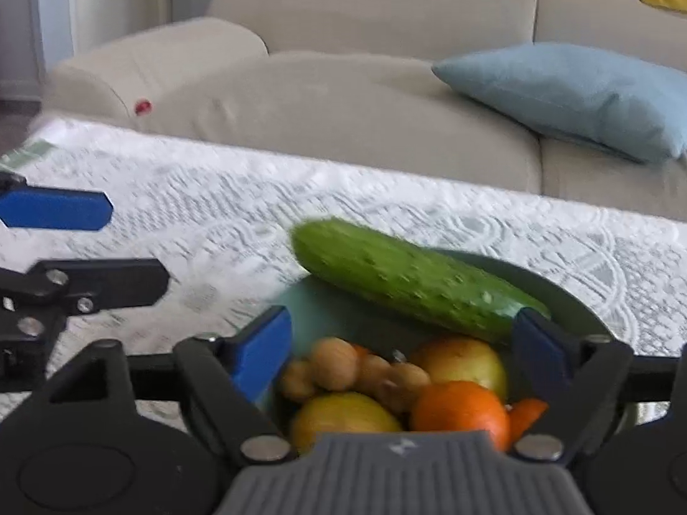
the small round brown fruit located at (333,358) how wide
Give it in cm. Approx. 2.4 cm
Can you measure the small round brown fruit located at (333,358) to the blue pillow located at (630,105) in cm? Approx. 58.7 cm
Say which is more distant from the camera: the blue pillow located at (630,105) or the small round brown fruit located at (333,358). The blue pillow
